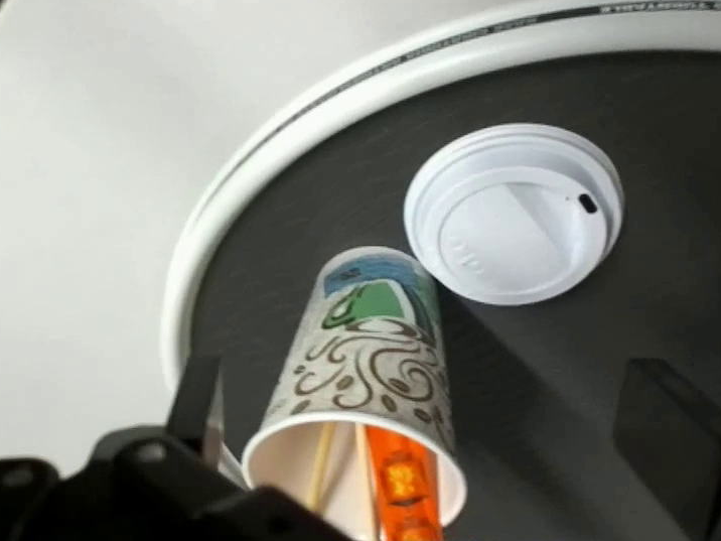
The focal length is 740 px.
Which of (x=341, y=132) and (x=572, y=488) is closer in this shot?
(x=341, y=132)

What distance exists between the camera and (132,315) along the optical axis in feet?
1.424

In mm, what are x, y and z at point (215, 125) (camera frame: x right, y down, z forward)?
(-67, -67, 340)

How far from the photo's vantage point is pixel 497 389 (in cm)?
42.1

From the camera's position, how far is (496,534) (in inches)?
20.32

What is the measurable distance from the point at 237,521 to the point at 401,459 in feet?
0.708

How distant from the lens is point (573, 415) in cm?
42.8

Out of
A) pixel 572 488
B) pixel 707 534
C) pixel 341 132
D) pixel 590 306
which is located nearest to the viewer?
pixel 707 534

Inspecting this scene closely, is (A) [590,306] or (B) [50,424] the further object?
(B) [50,424]

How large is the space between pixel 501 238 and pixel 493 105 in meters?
0.057

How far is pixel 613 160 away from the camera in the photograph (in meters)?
0.318

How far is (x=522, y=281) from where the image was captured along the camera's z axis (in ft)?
1.125

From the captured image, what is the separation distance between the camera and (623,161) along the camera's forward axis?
0.317m

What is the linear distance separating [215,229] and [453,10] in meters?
0.145

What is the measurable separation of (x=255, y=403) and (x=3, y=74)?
235 millimetres

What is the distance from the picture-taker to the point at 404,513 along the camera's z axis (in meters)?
0.290

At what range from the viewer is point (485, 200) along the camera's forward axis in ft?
1.034

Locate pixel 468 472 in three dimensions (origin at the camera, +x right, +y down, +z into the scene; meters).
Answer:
(0.068, 0.129, 0.474)

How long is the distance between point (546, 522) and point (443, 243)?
259 mm

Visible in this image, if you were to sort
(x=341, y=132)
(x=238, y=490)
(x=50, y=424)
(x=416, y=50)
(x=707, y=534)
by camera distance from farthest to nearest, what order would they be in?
1. (x=50, y=424)
2. (x=341, y=132)
3. (x=416, y=50)
4. (x=707, y=534)
5. (x=238, y=490)

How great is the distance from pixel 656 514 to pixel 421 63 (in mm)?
342

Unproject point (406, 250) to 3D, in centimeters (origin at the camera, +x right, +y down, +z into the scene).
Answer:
(2.1, -0.9, 35.8)

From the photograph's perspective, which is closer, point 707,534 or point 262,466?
point 707,534
